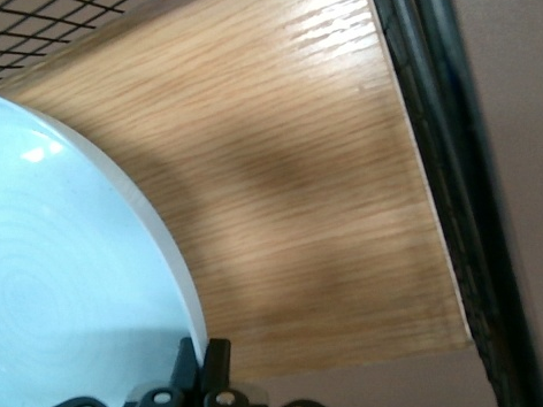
how far away is pixel (357, 250) from the camera in this shot
[inches] Reply in plain English.

Seen from the camera, pixel (357, 250) lies at a depth of 6 inches.

Locate the plate with one point.

(5, 285)

Distance of pixel (515, 347) from the lens in inches? Reply in plain English.

Along the camera's viewing axis, pixel (515, 347) is 5 inches out.

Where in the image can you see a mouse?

I can't answer that: there isn't a mouse in the photo.

